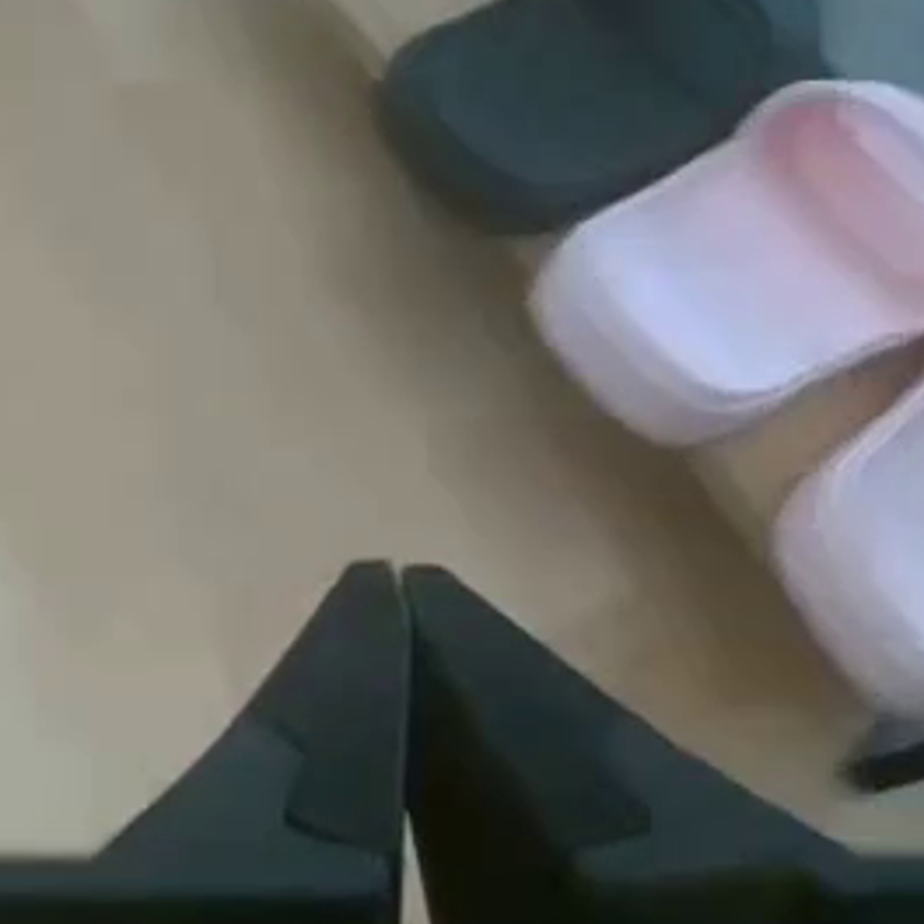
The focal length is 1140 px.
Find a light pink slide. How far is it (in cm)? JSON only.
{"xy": [855, 218], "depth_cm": 39.2}
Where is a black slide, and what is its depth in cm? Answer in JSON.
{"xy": [568, 92], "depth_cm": 38.2}
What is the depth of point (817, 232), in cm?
38.9
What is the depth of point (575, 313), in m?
0.33
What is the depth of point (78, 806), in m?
0.29
